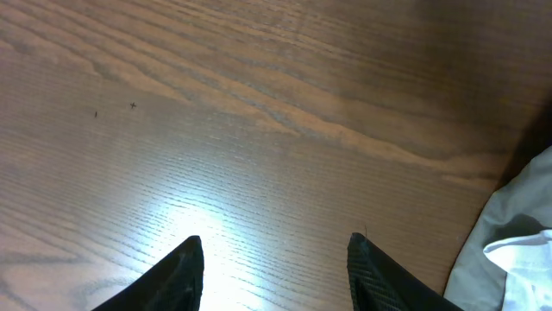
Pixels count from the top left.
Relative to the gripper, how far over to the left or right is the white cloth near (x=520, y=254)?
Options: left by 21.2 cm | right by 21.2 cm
right by 21.2 cm

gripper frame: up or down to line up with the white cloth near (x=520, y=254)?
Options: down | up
down

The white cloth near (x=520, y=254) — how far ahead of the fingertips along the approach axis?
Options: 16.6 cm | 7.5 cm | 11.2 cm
11.2 cm

